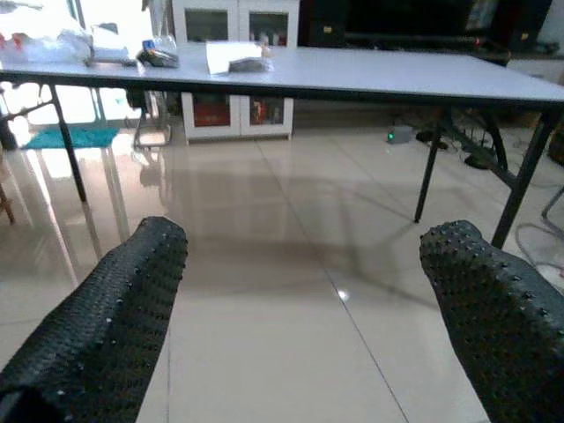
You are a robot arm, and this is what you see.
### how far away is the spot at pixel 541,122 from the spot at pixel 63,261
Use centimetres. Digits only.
145.5

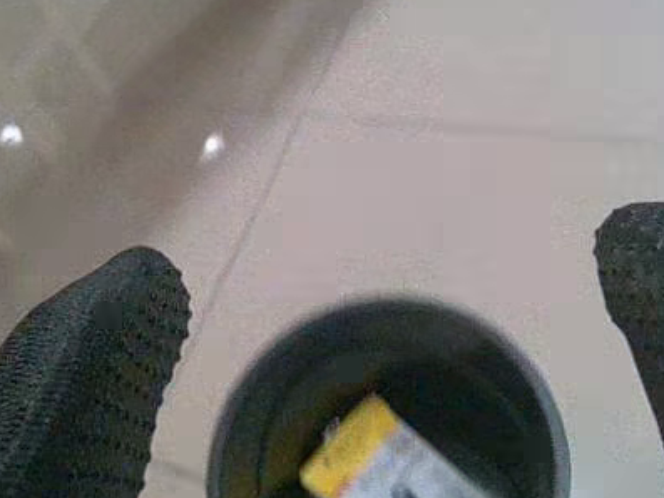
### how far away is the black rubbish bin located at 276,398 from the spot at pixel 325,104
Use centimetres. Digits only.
57.9

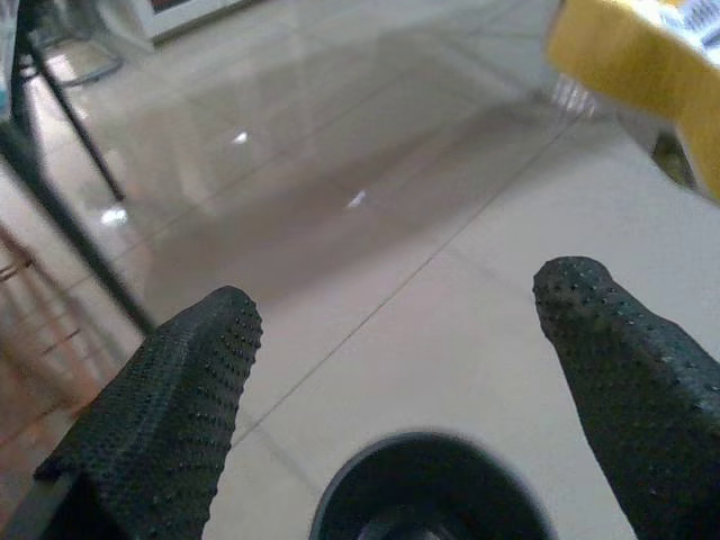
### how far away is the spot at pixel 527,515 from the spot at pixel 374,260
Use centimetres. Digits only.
59.2

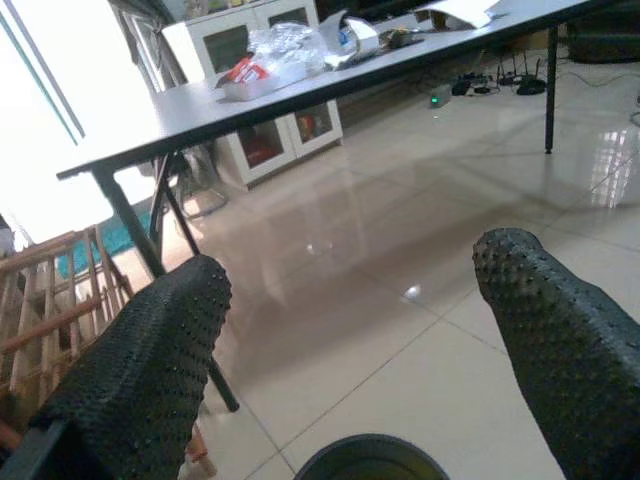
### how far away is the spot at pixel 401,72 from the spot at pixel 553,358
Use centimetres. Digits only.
75.9

